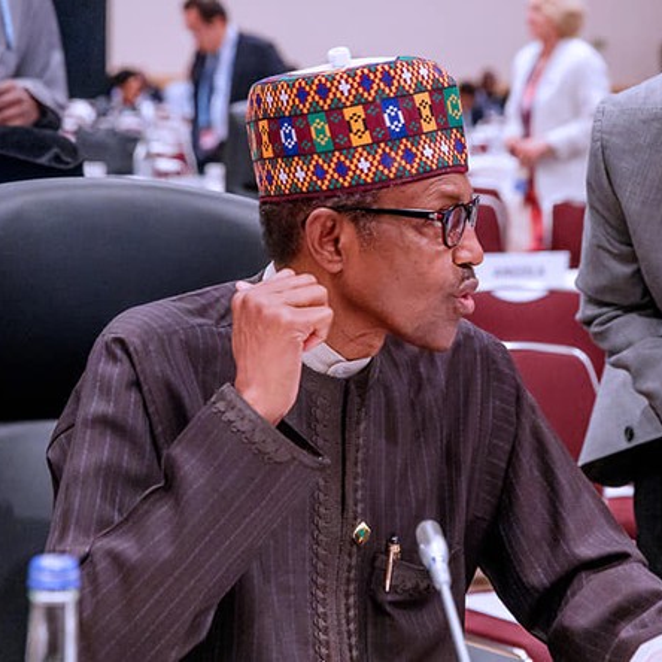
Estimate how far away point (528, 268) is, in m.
3.879
